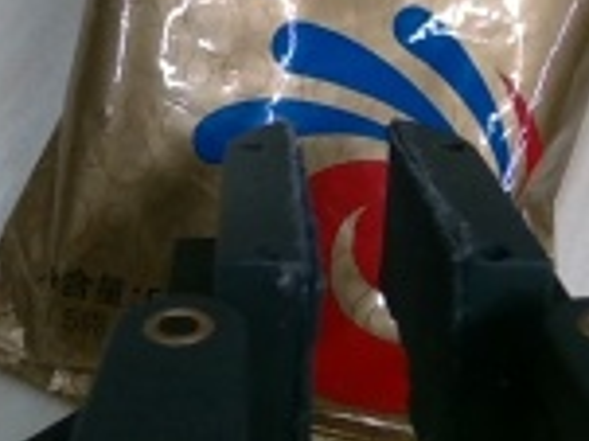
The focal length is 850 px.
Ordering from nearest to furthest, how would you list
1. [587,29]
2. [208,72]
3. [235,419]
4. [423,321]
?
[235,419] < [423,321] < [208,72] < [587,29]

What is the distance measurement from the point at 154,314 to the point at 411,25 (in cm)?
5.6

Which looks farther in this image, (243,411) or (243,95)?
(243,95)

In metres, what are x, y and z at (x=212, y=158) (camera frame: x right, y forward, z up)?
(-0.011, 0.108, 0.008)

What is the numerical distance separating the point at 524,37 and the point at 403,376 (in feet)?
0.18

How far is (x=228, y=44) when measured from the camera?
0.11m

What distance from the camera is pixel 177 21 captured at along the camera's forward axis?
11.0 cm

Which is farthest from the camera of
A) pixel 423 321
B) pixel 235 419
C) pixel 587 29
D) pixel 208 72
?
pixel 587 29

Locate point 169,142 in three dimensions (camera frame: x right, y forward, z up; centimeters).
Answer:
(-1.6, 10.8, 1.0)

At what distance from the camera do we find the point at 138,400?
2.48 inches

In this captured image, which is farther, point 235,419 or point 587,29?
point 587,29

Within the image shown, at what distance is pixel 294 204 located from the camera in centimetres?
8.4

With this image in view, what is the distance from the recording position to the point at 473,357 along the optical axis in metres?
0.08

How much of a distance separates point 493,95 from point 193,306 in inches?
2.35

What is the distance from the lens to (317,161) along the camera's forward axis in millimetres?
109

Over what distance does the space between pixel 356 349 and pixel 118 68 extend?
1.93 inches

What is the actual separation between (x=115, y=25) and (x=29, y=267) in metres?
0.04

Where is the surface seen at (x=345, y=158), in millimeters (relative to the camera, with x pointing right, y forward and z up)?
(6, 109, 8)

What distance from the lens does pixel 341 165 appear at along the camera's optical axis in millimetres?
109

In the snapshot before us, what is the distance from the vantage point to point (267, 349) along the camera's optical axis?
7.7 cm

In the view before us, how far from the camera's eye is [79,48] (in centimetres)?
11.9

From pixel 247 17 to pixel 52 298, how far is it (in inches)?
1.95

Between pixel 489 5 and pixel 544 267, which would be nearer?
pixel 544 267
